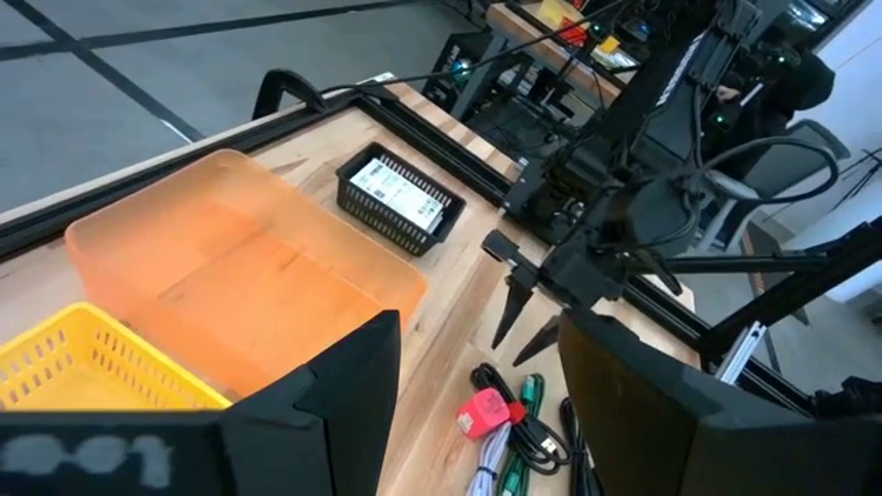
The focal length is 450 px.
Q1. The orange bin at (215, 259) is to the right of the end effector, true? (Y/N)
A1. N

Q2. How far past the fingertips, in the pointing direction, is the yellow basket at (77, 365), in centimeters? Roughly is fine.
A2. 17 cm

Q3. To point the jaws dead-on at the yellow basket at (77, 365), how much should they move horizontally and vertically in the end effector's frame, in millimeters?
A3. left by 275 mm, down by 130 mm

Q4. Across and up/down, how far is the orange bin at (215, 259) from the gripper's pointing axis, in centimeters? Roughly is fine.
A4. left by 24 cm, down by 10 cm

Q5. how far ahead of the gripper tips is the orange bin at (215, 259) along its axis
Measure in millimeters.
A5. 314 mm

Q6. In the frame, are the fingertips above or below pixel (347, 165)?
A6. below

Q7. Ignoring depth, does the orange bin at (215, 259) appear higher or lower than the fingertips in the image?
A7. higher

